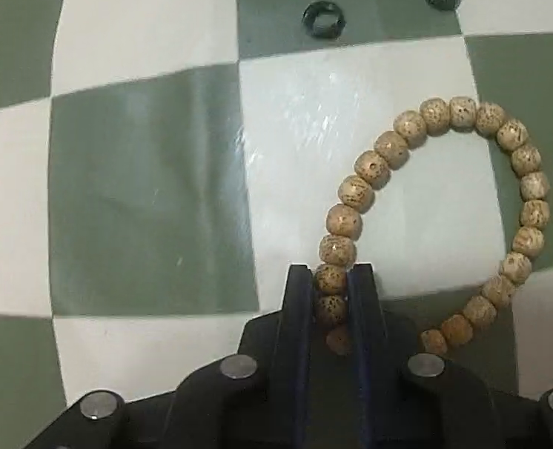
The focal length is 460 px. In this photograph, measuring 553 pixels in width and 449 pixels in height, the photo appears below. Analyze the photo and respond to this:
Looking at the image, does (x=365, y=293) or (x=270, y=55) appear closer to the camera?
(x=365, y=293)

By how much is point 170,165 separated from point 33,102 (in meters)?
0.068

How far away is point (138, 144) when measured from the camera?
14.9 cm

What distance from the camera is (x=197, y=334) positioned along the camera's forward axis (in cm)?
14.1

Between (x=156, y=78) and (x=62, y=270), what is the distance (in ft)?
0.248

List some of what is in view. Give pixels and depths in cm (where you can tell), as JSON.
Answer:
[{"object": "green-and-cream checkered table", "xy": [146, 160], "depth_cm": 14.8}, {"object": "tan wooden bead bracelet", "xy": [472, 175]}]

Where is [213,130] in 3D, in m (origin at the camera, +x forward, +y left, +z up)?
(0.145, 0.021, 0.030)

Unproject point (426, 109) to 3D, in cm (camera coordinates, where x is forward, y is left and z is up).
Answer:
(13.1, -4.6, 3.5)

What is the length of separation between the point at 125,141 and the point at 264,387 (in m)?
0.104

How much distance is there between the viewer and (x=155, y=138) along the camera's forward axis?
14.8 cm

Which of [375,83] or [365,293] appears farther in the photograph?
[375,83]

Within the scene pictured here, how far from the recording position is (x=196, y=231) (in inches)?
5.63

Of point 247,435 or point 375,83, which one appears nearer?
point 247,435

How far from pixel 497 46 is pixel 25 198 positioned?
180 mm

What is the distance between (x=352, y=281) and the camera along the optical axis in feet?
0.388

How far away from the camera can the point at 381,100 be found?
138mm

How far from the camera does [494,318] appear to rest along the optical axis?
127mm

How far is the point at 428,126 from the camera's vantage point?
13.2 cm
